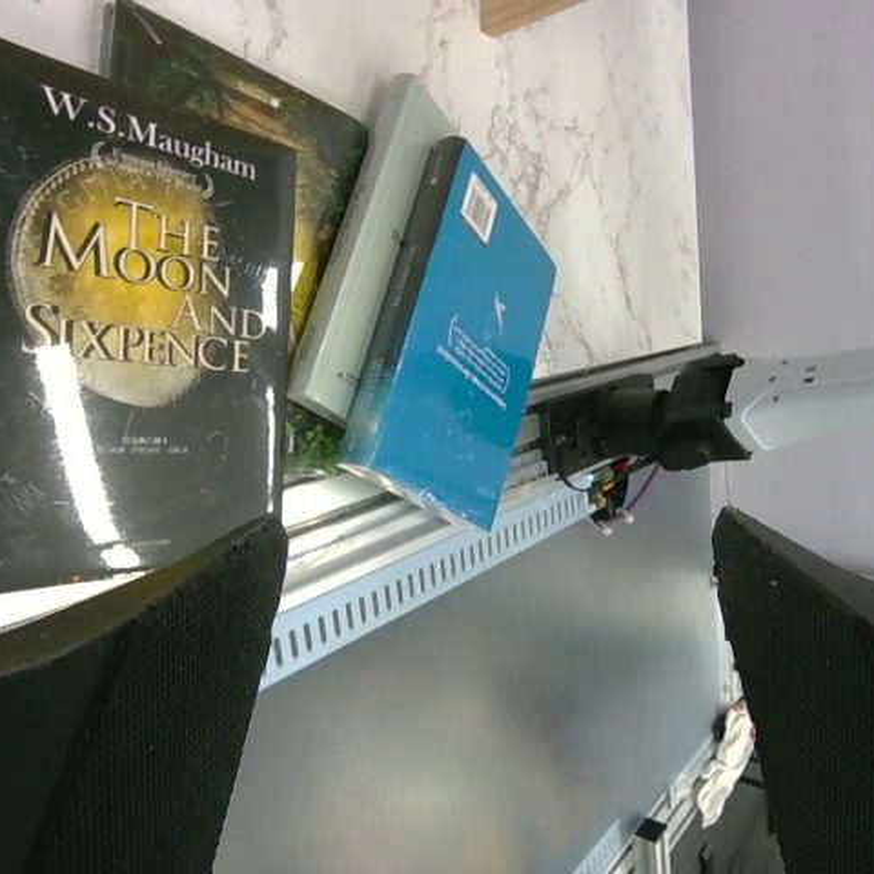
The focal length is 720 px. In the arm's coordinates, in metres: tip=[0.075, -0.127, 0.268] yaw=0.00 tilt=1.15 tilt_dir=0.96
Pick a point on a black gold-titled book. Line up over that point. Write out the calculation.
Black gold-titled book: at (117, 228)
Spot straight below the gripper: (58, 475)
Offset right in the image ~ 0.025 m
Offset up in the image ~ 0.106 m
Image right, in the arm's axes = (cos(yaw), sin(yaw)) = (cos(0.00), sin(0.00)) = (1.000, 0.000)
Image up, in the arm's axes = (-sin(yaw), cos(yaw)) = (0.000, 1.000)
Move = offset right * image right + offset up * image up = 0.025 * (1.000, 0.000) + 0.106 * (0.000, 1.000) = (0.025, 0.106) m
Target = tip + move = (0.075, -0.127) + (0.025, 0.106) = (0.100, -0.021) m
Length of the move = sqrt(0.025**2 + 0.106**2) = 0.109 m
Already lined up (within 0.02 m)? 0.109 >= 0.02, so no
